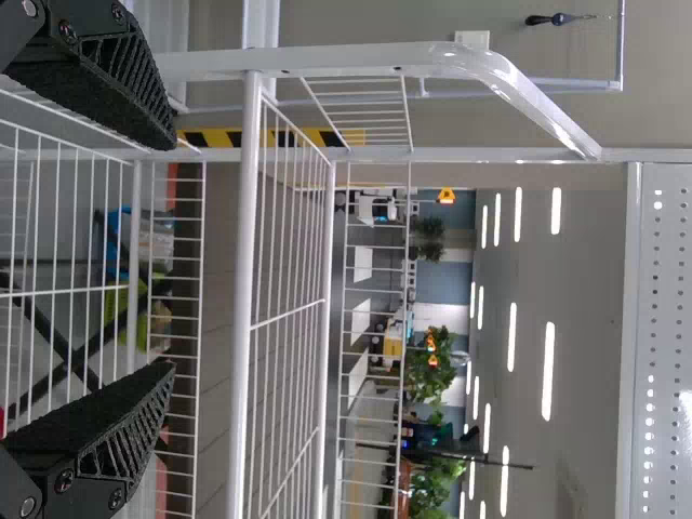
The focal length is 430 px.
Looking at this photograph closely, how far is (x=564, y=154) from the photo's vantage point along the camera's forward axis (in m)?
0.484

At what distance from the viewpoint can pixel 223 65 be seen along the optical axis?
0.288 m

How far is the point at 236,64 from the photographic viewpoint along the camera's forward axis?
0.286 metres
